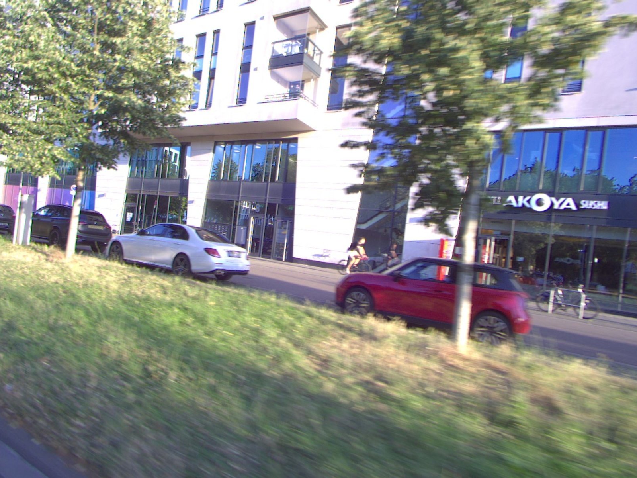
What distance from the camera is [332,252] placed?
21.1 m

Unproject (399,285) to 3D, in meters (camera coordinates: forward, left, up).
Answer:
(7.75, -1.59, -0.88)

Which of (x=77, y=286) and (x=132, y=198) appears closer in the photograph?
(x=77, y=286)

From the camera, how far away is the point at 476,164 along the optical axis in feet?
17.6

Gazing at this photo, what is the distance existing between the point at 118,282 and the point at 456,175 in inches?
274

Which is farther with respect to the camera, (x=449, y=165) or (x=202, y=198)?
(x=202, y=198)

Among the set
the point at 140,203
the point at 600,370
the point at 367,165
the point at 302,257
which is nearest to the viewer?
the point at 367,165

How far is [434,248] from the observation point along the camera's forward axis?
1847cm

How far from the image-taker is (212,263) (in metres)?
10.1

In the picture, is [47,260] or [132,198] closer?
[47,260]

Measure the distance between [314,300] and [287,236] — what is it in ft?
41.5

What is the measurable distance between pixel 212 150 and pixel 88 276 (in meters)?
19.1

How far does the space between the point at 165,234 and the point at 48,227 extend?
23.6 feet

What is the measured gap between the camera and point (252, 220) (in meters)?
28.9

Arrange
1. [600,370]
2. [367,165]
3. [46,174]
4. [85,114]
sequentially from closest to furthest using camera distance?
[367,165], [600,370], [46,174], [85,114]

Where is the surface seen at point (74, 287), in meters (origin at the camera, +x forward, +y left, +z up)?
(7.22, 4.58, -0.87)

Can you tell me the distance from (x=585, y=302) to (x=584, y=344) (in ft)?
16.1

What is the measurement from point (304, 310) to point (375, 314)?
155 centimetres

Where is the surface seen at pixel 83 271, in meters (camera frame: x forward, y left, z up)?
(9.09, 5.55, -0.73)

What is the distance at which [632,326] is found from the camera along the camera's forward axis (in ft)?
40.9

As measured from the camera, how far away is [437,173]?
5964 millimetres

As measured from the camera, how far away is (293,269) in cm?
1834

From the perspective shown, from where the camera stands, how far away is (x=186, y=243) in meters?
10.6
